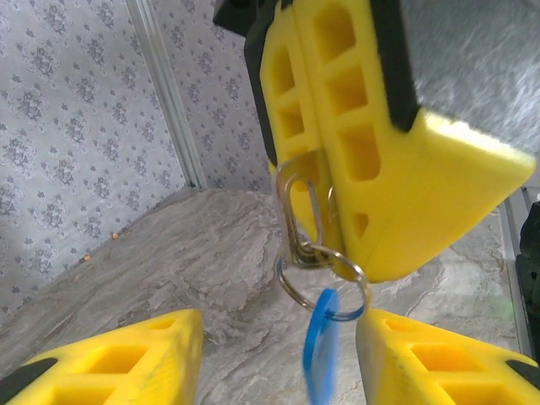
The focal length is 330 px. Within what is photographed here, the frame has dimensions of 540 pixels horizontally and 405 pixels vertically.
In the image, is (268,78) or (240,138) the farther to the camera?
(240,138)

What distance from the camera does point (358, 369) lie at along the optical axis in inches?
14.05

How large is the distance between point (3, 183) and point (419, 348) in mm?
695

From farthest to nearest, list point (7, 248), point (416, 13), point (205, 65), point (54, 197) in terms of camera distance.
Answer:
point (205, 65)
point (54, 197)
point (7, 248)
point (416, 13)

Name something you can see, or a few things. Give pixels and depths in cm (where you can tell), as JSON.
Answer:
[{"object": "keys", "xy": [320, 349], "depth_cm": 8.4}, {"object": "keyring", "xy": [304, 251]}]

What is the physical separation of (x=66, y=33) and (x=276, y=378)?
27.95 inches

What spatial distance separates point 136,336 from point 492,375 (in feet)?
0.232

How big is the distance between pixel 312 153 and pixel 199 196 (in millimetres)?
777

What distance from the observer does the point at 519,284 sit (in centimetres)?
41.6

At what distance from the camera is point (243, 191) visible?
0.801 m

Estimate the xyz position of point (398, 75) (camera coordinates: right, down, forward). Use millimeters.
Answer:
(20, -20, 52)

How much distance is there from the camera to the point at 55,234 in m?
0.635

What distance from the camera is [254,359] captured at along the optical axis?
1.280 feet

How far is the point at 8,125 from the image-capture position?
1.833ft

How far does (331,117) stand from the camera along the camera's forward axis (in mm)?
67

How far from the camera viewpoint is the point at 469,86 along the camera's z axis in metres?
0.056

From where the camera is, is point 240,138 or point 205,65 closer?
point 205,65

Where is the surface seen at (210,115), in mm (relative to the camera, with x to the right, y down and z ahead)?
(-161, -222, 836)
